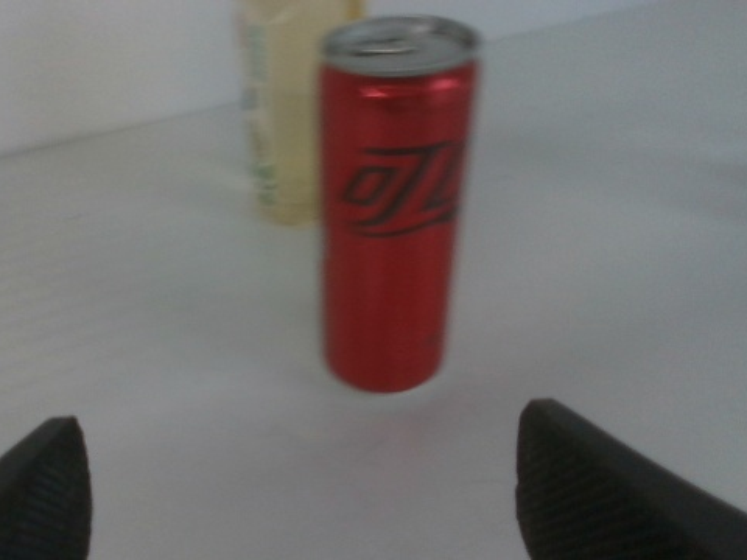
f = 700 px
| fingertip approach distance the yellow bottle | 293mm |
| fingertip approach distance the can | 133mm |
| the can left/right of gripper | Right |
| L/R offset from the gripper to the yellow bottle | 4mm left |
